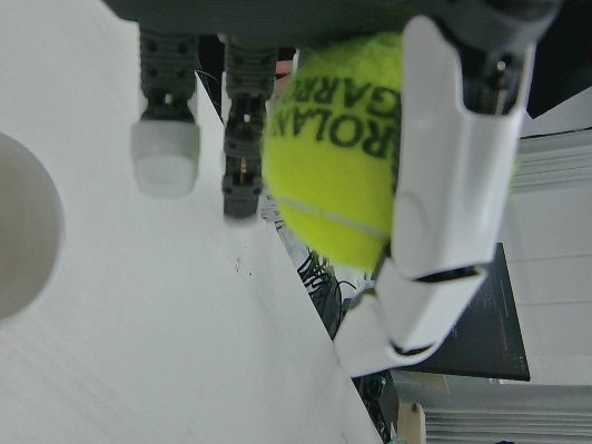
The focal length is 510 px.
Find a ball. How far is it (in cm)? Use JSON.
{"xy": [337, 178], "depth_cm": 10.4}
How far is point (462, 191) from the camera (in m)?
0.082
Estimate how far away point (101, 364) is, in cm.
42.3
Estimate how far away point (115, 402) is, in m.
0.432
